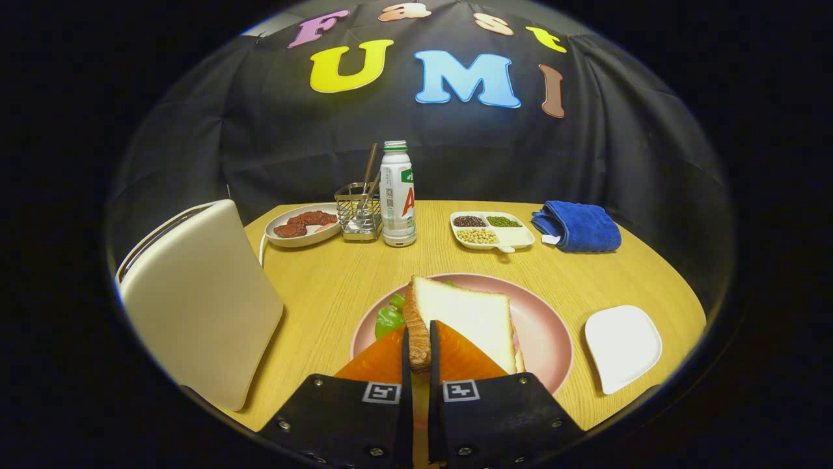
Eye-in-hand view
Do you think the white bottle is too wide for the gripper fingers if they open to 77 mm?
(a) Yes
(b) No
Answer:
(b) No
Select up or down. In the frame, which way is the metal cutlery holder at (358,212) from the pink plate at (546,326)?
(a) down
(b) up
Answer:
(b) up
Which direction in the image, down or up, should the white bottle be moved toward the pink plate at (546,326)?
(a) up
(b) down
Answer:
(b) down
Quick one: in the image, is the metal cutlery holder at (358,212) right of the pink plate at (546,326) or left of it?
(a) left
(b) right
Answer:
(a) left
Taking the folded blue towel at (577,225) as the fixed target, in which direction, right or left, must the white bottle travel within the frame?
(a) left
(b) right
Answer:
(b) right
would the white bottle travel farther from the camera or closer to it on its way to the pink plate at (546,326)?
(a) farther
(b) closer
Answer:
(b) closer
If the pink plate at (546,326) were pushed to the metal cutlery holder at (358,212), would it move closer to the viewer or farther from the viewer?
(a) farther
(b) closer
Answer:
(a) farther
